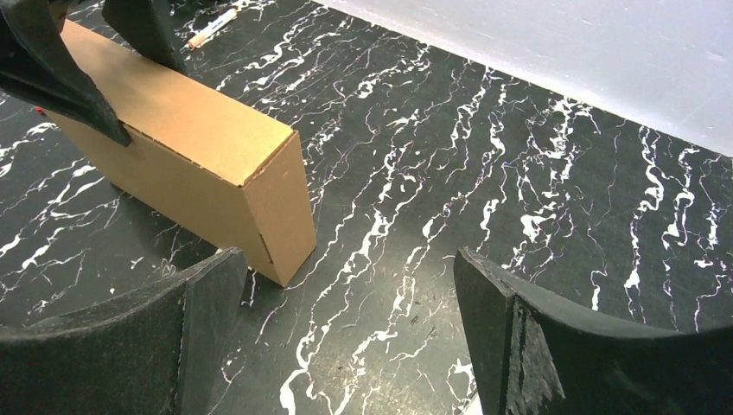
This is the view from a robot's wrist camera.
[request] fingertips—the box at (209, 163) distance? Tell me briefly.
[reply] Distance from the fingertips to the box: 14.6cm.
